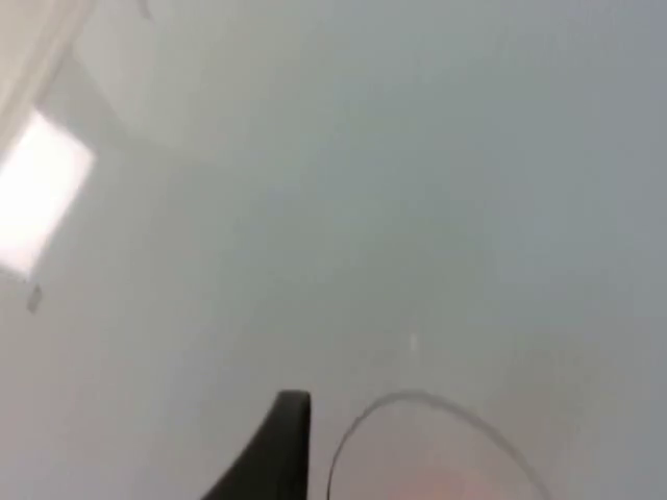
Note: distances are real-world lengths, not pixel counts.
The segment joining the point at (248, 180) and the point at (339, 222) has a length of five centimetres.
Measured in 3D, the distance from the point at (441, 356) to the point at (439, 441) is four centimetres.
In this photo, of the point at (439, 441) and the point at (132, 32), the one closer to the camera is the point at (439, 441).
